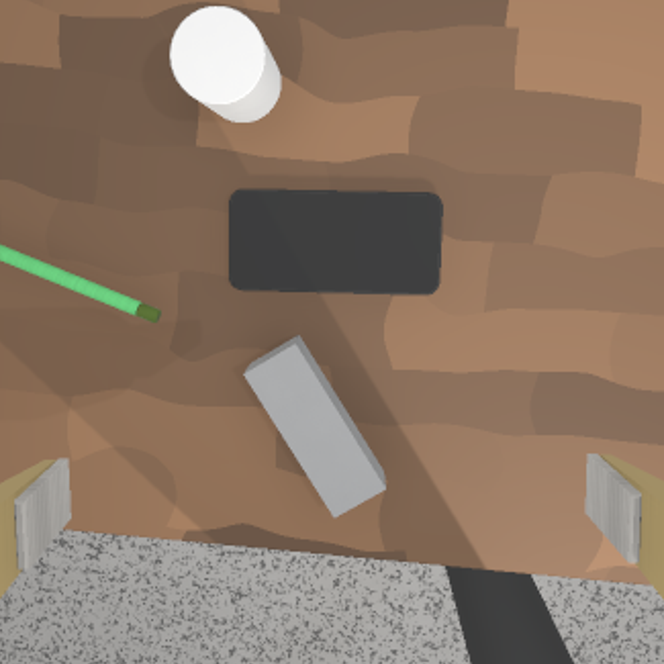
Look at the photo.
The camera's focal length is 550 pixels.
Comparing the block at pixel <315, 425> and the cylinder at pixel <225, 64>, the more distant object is the block.
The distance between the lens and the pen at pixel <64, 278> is 0.37 meters.
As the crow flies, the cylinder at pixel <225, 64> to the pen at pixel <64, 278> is 0.19 meters.
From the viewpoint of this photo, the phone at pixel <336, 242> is 0.36 meters away.
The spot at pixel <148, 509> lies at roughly 0.42 meters from the camera.
